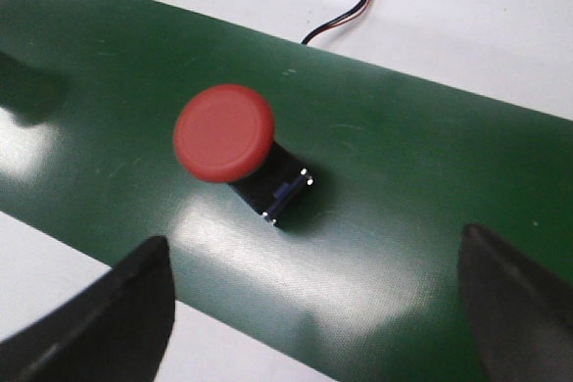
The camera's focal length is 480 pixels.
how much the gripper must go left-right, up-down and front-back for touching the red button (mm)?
left: 32 millimeters / up: 17 millimeters / forward: 53 millimeters
